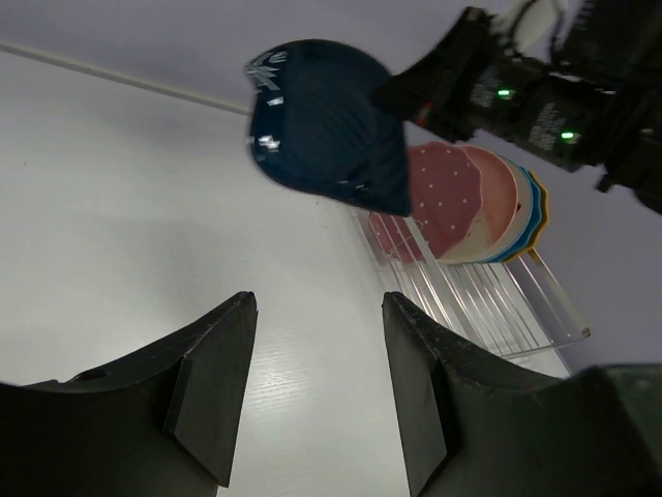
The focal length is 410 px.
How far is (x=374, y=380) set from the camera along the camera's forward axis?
506 mm

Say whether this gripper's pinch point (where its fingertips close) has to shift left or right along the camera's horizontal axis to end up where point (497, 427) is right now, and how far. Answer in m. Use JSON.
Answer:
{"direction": "right", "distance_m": 0.027}

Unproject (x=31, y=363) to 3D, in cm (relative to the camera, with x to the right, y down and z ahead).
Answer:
(-24.7, 8.9, 32.7)

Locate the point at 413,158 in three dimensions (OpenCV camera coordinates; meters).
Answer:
(0.130, -0.156, 0.662)

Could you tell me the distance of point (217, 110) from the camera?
680 millimetres

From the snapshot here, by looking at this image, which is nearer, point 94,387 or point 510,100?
point 94,387

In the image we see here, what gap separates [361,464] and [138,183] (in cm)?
41.5

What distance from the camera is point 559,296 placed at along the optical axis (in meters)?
0.837

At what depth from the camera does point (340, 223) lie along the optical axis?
2.189 feet

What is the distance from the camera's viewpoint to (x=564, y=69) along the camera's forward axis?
26.8cm

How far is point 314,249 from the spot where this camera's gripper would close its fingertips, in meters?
0.448

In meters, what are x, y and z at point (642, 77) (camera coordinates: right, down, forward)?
(0.193, -0.111, 0.251)

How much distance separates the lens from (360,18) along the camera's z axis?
68.7 cm

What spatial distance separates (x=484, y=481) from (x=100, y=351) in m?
0.382

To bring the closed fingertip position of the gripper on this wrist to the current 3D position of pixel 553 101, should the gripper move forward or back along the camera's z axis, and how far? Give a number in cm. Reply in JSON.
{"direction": "forward", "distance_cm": 13.0}

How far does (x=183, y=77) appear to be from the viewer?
665 mm

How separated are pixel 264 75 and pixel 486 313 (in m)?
0.574

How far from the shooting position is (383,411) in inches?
19.00

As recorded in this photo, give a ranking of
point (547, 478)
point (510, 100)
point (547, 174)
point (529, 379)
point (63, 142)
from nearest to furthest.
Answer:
point (547, 478) < point (529, 379) < point (510, 100) < point (63, 142) < point (547, 174)

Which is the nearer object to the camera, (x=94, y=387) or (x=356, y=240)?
(x=94, y=387)

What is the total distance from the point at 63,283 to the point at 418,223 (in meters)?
0.469

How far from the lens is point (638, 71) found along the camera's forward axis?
0.819ft

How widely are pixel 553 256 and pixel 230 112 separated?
28.27 inches

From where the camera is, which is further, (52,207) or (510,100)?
(52,207)

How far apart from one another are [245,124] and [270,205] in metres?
0.185

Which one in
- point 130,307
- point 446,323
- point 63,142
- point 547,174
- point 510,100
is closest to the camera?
point 510,100

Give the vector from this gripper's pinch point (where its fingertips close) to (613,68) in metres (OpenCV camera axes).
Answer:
(0.180, -0.131, 0.099)
